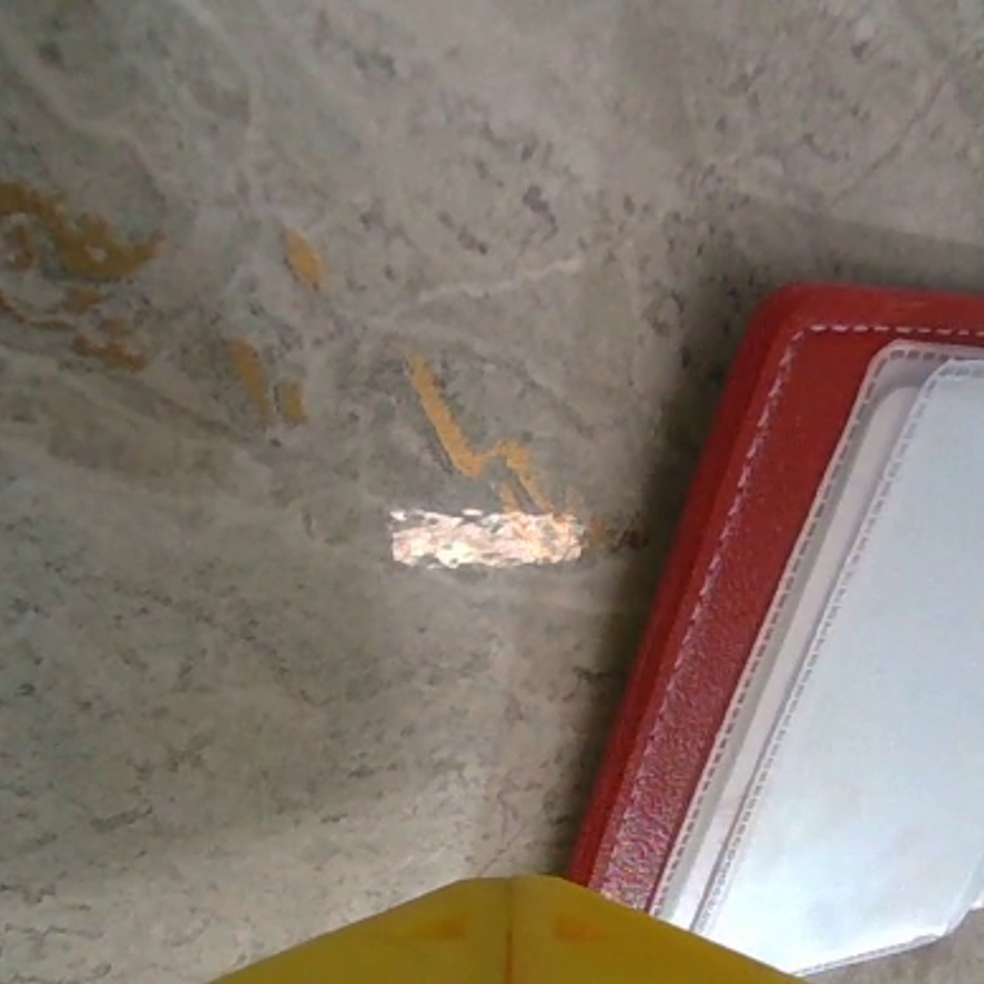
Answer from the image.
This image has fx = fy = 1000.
How far ahead, along the approach direction, is the small red card holder at x=817, y=336 from the gripper fingers? [cm] Leave out the unit. -> 2
Find the gripper displacement, left-right and up-down in the camera view, that aligns it with the small red card holder at x=817, y=336. [cm] Leave out the unit. Use signs: + is right and down. -> (3, -5)
